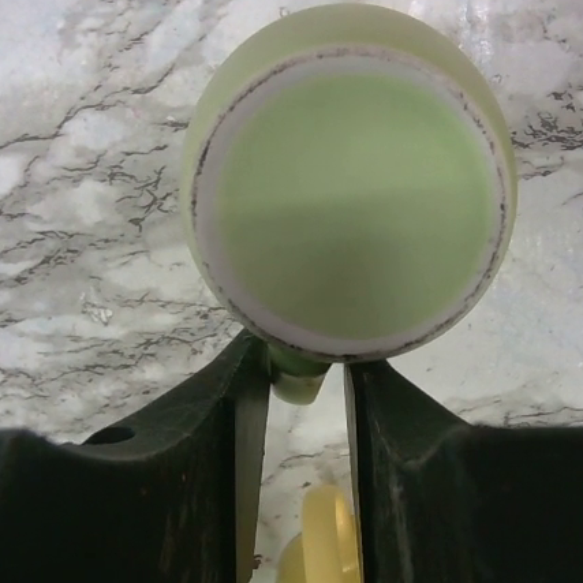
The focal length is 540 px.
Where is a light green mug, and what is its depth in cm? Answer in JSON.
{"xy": [350, 174], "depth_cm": 9.8}
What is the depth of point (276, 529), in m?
0.25
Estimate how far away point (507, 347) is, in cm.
21.4
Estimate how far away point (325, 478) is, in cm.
23.8
